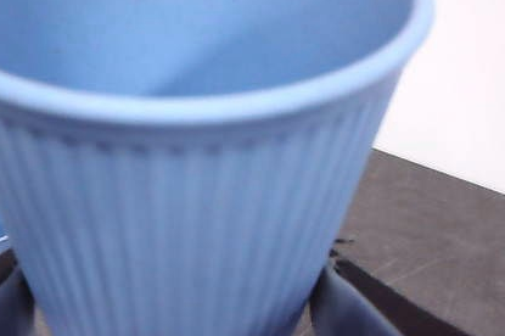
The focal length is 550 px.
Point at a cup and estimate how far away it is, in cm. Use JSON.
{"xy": [170, 74], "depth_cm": 12.4}
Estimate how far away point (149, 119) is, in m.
0.056
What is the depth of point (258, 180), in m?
0.064
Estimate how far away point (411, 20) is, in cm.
6.9
